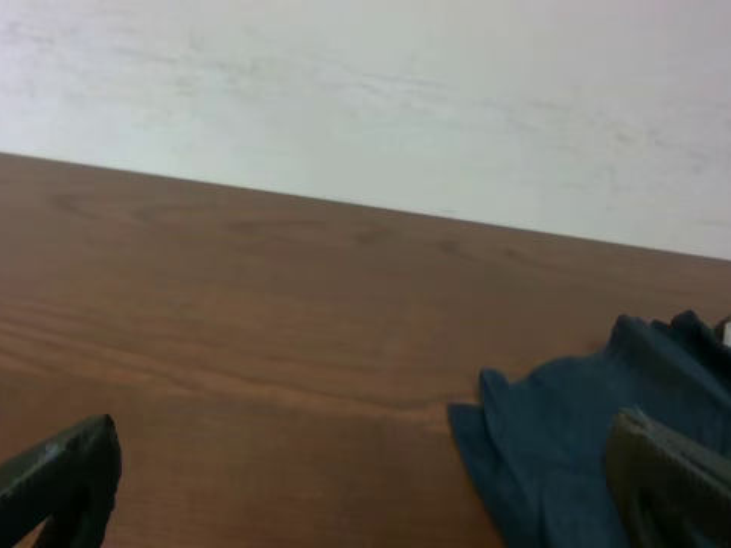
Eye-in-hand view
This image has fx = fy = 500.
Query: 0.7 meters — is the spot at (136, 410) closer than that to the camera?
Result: Yes
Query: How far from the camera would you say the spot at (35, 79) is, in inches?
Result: 21.8
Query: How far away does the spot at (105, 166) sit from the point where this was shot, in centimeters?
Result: 59.7
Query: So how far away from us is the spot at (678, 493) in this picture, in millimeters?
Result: 75
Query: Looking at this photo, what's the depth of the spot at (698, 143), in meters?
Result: 0.525
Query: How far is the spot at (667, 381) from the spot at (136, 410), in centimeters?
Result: 35.7
